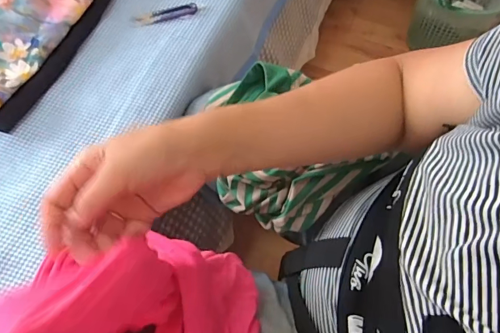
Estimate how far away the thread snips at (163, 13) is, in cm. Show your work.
Edges: (136, 22), (198, 7)
Real span ≈ 9.8 cm
Span in the image = sqrt((198 - 136)^2 + (22 - 7)^2) = 64 px
Focal length ≈ 410 px
Depth = focal length * real span / span in the image = 410 * 9.8 / 64 = 62.8 cm
